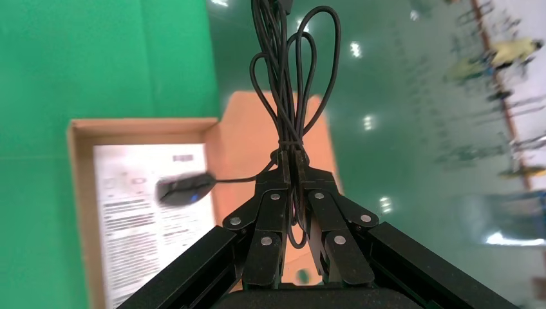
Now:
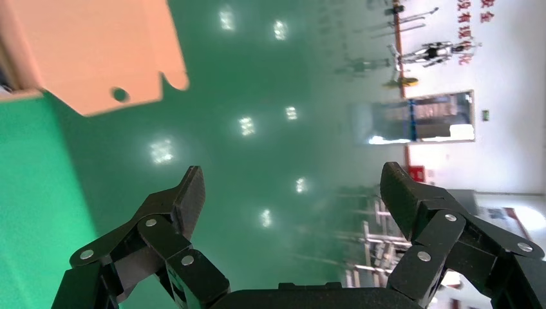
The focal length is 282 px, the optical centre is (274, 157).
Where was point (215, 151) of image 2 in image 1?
hidden
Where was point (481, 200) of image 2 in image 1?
out of view
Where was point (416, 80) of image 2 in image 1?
[543, 170]
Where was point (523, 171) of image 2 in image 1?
out of view
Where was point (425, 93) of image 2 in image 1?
out of view
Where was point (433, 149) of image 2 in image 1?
out of view
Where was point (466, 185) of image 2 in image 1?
out of view
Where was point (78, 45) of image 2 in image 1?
hidden
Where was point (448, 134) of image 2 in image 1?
out of view
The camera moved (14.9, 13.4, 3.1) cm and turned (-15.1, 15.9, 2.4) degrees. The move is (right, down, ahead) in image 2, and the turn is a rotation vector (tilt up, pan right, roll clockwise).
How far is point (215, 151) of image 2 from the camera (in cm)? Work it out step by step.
In image 1: hidden, so can't triangulate
Estimated depth ≈ 69.5 cm
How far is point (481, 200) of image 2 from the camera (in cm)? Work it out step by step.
In image 1: out of view, so can't triangulate
Estimated depth ≈ 375.2 cm
